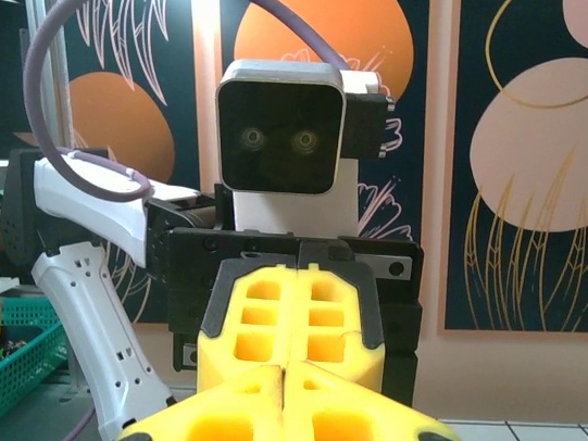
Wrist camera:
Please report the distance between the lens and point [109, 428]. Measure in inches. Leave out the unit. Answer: 15.0
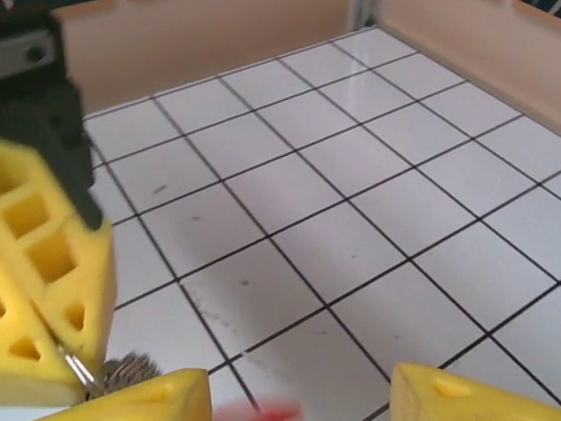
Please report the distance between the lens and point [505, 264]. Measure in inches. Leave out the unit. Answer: 19.5
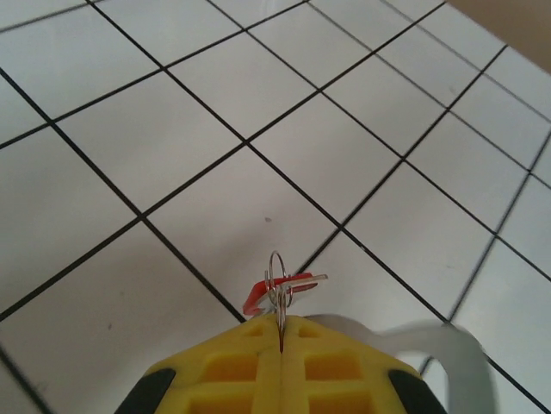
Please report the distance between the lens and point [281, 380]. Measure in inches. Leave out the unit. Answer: 2.5
